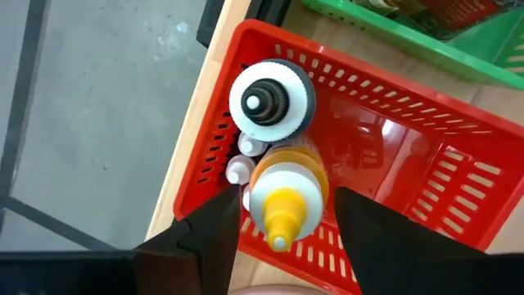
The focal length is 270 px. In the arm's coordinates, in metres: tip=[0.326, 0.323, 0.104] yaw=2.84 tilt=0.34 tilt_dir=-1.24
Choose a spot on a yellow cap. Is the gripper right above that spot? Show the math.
Yellow cap: pixel (286, 197)
Going straight down, the gripper lands at: (288, 196)
Error right in the picture ≈ 0.002 m
Error up in the picture ≈ 0.005 m
Picture right, in the arm's axes = (cos(yaw), sin(yaw)) = (cos(2.84), sin(2.84)) = (-0.955, 0.297)
Picture up, in the arm's axes = (-sin(yaw), cos(yaw)) = (-0.297, -0.955)
Move = error right * picture right + error up * picture up = 0.002 * (-0.955, 0.297) + 0.005 * (-0.297, -0.955) = (-0.003, -0.004) m
New position = tip + move = (0.326, 0.323) + (-0.003, -0.004) = (0.323, 0.319) m
Distance to move = sqrt((-0.003)^2 + (-0.004)^2) = 0.005 m
Lined up (within 0.02 m)? 0.005 < 0.02, so yes
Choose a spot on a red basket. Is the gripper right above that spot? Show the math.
Red basket: pixel (426, 171)
Going straight down, the gripper lands at: (288, 196)
Error right in the picture ≈ 0.083 m
Error up in the picture ≈ -0.001 m
Picture right, in the arm's axes = (cos(yaw), sin(yaw)) = (cos(2.84), sin(2.84)) = (-0.955, 0.297)
Picture up, in the arm's axes = (-sin(yaw), cos(yaw)) = (-0.297, -0.955)
Move = error right * picture right + error up * picture up = 0.083 * (-0.955, 0.297) + (-0.001) * (-0.297, -0.955) = (-0.079, 0.026) m
New position = tip + move = (0.326, 0.323) + (-0.079, 0.026) = (0.247, 0.349) m
Distance to move = sqrt((-0.079)^2 + 0.026^2) = 0.083 m
Lined up (within 0.02 m)? 0.083 >= 0.02, so no
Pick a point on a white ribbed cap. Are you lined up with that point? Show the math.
White ribbed cap: pixel (299, 98)
Going straight down, the gripper lands at: (288, 196)
Error right in the picture ≈ 0.005 m
Error up in the picture ≈ 0.037 m
Picture right, in the arm's axes = (cos(yaw), sin(yaw)) = (cos(2.84), sin(2.84)) = (-0.955, 0.297)
Picture up, in the arm's axes = (-sin(yaw), cos(yaw)) = (-0.297, -0.955)
Move = error right * picture right + error up * picture up = 0.005 * (-0.955, 0.297) + 0.037 * (-0.297, -0.955) = (-0.016, -0.034) m
New position = tip + move = (0.326, 0.323) + (-0.016, -0.034) = (0.310, 0.289) m
Distance to move = sqrt((-0.016)^2 + (-0.034)^2) = 0.038 m
Lined up (within 0.02 m)? 0.038 >= 0.02, so no
